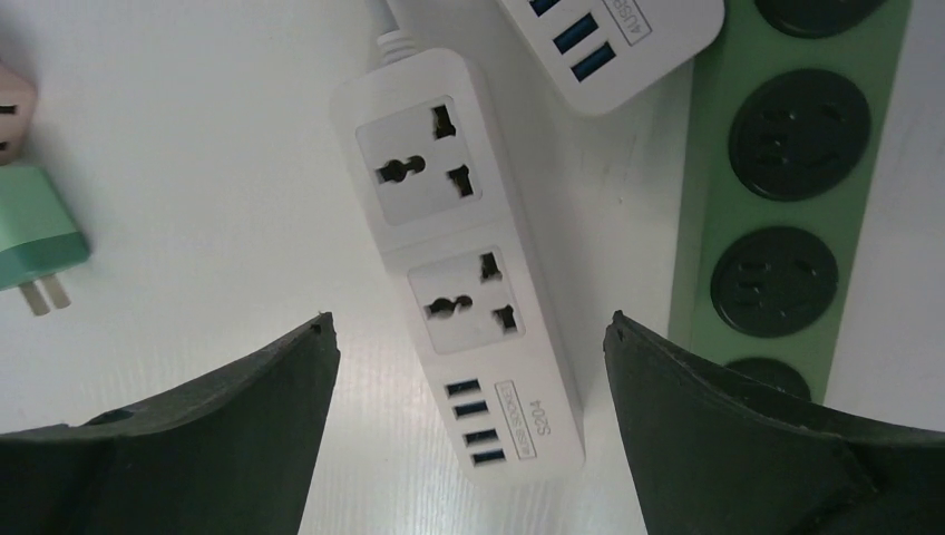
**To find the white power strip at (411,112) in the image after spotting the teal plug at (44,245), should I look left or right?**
right

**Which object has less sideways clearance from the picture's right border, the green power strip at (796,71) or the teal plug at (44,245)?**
the green power strip

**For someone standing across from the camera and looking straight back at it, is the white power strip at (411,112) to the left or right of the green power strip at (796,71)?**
right

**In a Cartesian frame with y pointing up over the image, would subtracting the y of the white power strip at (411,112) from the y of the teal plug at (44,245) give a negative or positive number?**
negative

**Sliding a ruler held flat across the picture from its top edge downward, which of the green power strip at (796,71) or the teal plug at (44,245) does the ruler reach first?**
the green power strip

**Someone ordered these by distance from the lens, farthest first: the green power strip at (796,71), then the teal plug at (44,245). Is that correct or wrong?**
wrong

